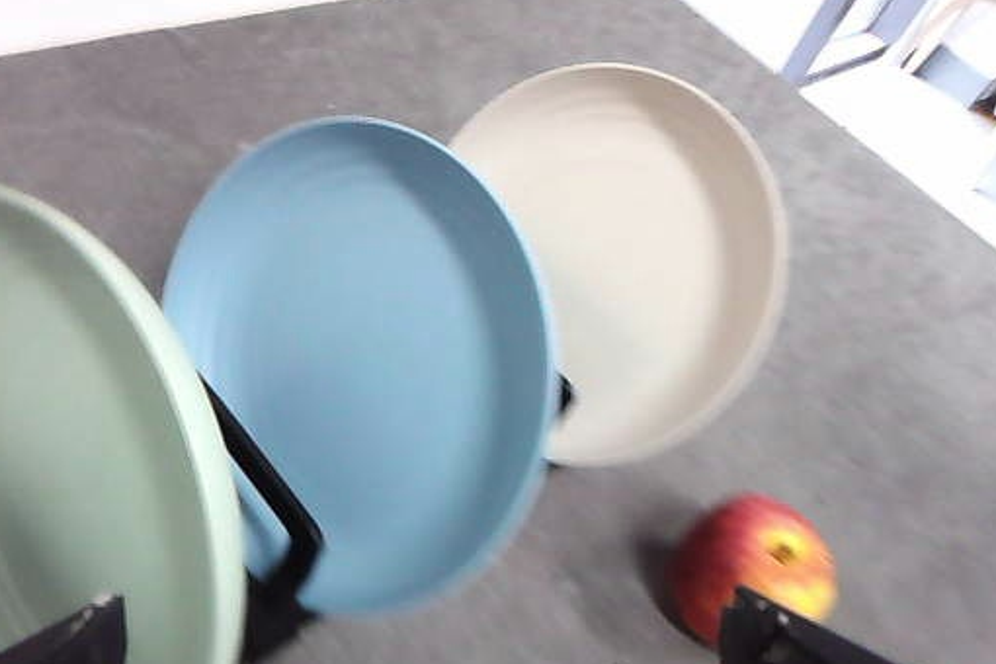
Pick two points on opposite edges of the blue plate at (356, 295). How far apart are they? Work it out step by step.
True span ≈ 19.6 cm
Edge pixels: (278, 136), (480, 565)
Apparent span = √((480 - 278)² + (565 - 136)²) = 474 px
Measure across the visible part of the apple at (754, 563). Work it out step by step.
True span ≈ 7.6 cm
Edge pixels: (670, 584), (826, 546)
Apparent span = √((826 - 670)² + (584 - 546)²) = 161 px
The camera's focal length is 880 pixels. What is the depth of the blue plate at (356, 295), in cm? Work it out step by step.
Distance = focal length · true span / apparent span = 880 · 19.6 / 474 = 36.4 cm
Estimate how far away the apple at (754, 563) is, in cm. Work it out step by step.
Distance = focal length · true span / apparent span = 880 · 7.6 / 161 = 41.5 cm
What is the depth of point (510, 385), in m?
0.337
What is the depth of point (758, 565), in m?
0.419
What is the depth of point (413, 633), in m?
0.419
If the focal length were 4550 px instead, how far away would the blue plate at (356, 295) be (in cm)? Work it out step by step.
Distance = focal length · true span / apparent span = 4550 · 19.6 / 474 = 188.1 cm
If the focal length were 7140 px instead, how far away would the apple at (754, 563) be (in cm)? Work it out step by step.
Distance = focal length · true span / apparent span = 7140 · 7.6 / 161 = 337.0 cm
